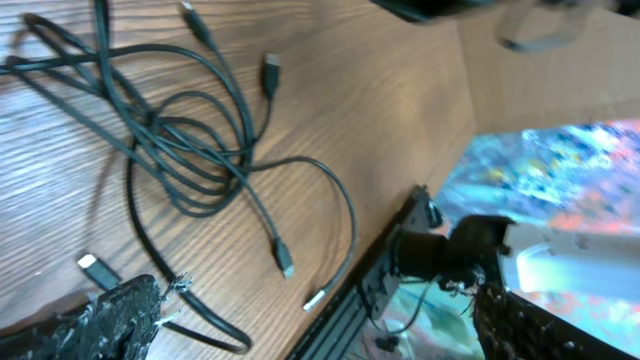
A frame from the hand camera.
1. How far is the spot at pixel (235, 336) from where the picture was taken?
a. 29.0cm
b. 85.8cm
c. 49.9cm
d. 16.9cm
a
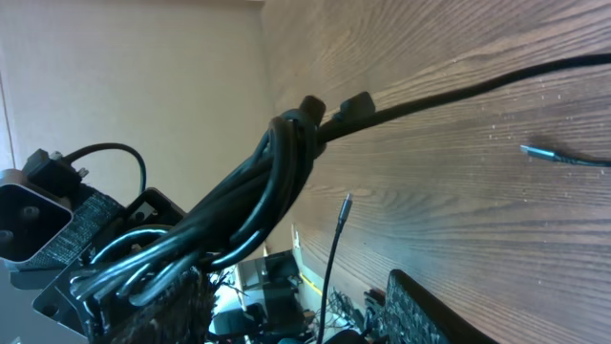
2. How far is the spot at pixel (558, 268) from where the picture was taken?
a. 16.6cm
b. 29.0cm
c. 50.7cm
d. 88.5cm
b
